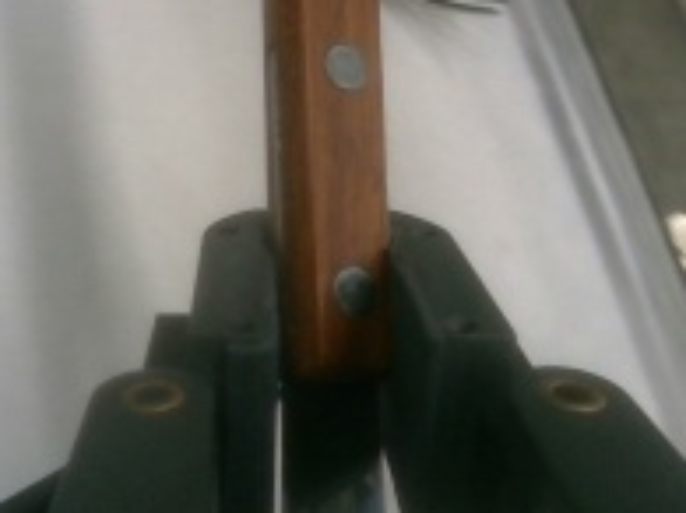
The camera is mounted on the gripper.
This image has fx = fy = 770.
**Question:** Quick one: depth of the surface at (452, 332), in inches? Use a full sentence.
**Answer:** The camera's distance to the surface at (452, 332) comes out to 2.8 inches.

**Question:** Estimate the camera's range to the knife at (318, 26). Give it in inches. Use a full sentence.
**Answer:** The distance from the camera to the knife at (318, 26) is 3.3 inches.

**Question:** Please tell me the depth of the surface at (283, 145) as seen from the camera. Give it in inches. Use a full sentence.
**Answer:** The surface at (283, 145) appears at a camera distance of 3.4 inches.

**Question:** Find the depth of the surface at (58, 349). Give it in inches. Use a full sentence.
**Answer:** Seen from the camera, the surface at (58, 349) lies at a depth of 5.3 inches.

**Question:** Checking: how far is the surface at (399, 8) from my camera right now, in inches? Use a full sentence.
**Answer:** The surface at (399, 8) is at a depth of 8.0 inches.

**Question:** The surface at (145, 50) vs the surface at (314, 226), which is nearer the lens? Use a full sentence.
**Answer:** Between the surface at (145, 50) and the surface at (314, 226), the one closer to the camera is the surface at (314, 226).

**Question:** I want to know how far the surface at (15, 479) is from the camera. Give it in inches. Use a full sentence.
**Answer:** The range from the camera to the surface at (15, 479) is 4.9 inches.

